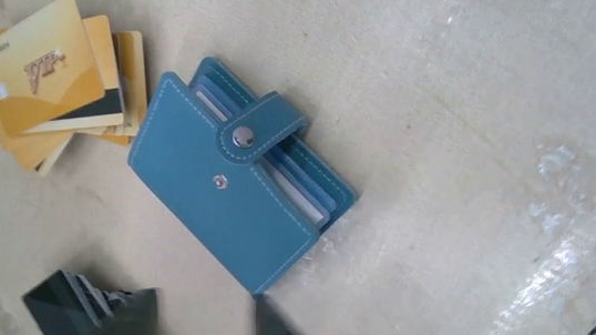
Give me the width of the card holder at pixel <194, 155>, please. I'd put it at 4.1 inches.
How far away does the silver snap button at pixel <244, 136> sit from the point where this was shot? The depth is 8.0 inches.
